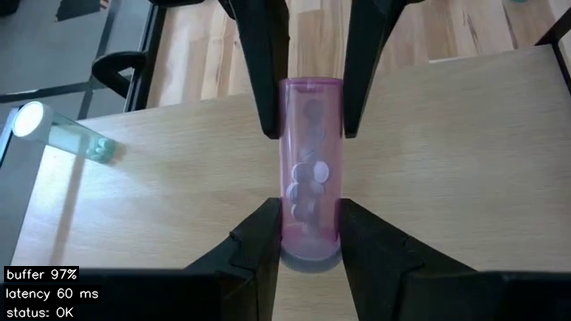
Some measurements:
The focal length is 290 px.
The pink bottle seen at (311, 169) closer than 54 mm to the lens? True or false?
false
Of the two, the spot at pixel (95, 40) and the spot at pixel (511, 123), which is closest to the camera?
the spot at pixel (511, 123)
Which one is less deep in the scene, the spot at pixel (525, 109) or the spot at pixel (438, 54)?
the spot at pixel (525, 109)
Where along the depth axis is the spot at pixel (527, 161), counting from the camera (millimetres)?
154 mm
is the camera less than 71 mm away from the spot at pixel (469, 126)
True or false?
false
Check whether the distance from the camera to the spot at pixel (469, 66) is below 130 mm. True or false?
false
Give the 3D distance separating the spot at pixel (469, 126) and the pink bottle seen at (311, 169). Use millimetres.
123 mm
